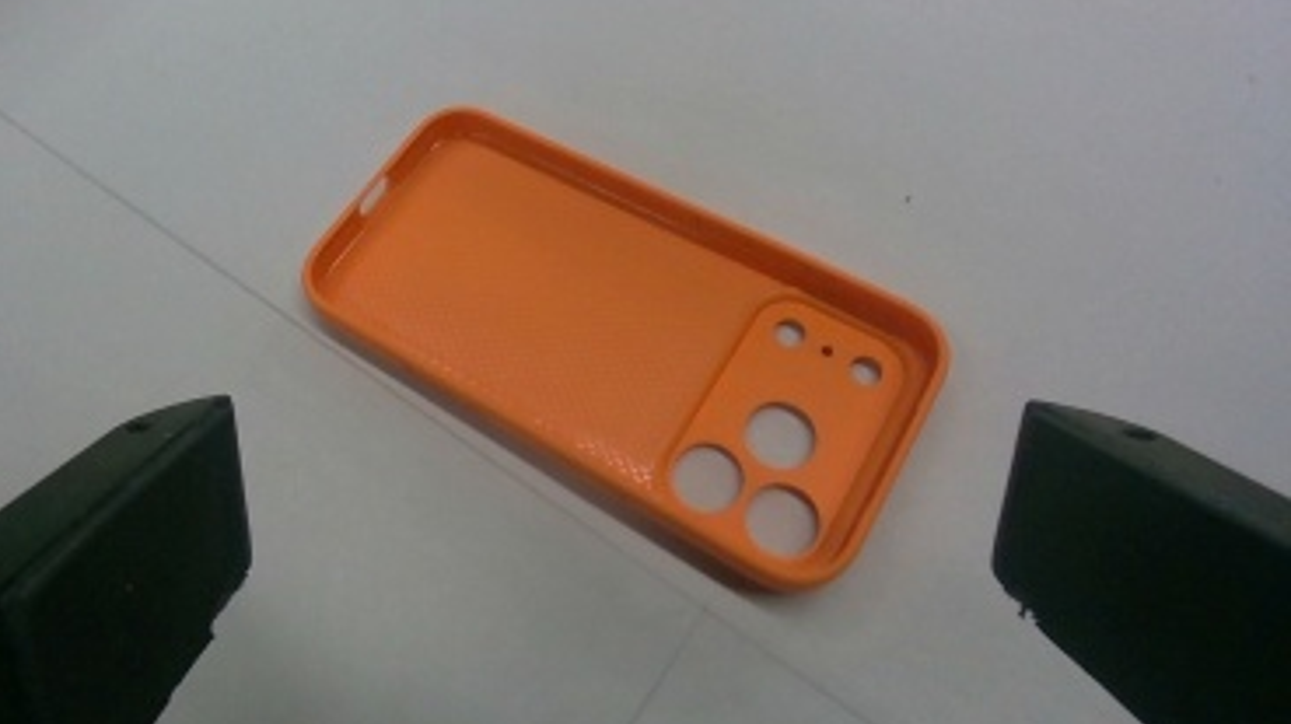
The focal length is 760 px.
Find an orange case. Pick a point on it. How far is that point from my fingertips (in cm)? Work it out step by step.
Where the fingertips would meet: at (608, 428), depth ≈ 11.2 cm
Orange case: at (596, 313), depth ≈ 20.0 cm
Forward = object depth - fingertip depth = 20.0 - 11.2 = 8.8 cm
Right of the fingertips ≈ 0.4 cm
Down from the fingertips ≈ -2.5 cm
Total distance = sqrt(forward^2 + right^2 + down^2) = sqrt(8.8^2 + 0.4^2 + (-2.5)^2) = 9.2 cm
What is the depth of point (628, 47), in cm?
23.6
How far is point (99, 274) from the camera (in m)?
0.22
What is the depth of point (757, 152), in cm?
21.8
